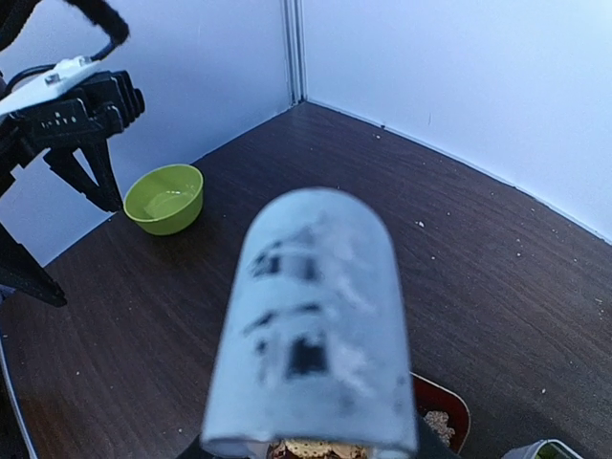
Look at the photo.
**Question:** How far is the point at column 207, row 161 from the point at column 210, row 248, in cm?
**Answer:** About 19.7 cm

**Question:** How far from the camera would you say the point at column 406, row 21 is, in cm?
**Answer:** About 43.8 cm

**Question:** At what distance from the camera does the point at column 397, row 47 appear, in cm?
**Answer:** About 48.0 cm

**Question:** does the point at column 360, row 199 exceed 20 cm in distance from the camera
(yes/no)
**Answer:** Yes

